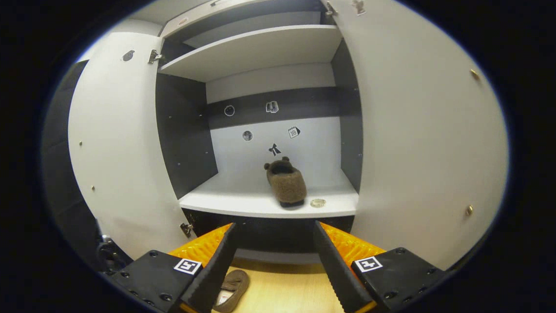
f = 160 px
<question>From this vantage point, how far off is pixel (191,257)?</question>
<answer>72 millimeters or so.</answer>
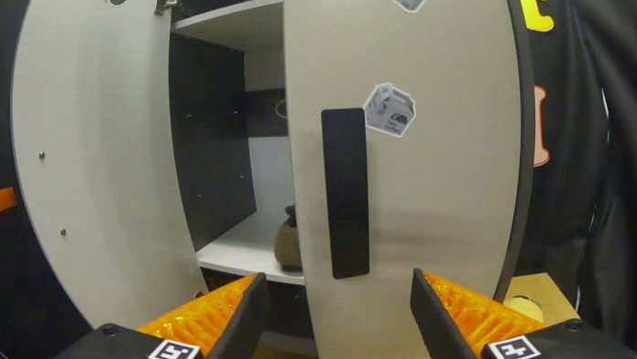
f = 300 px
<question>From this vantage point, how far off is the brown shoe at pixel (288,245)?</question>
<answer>427 millimeters or so.</answer>
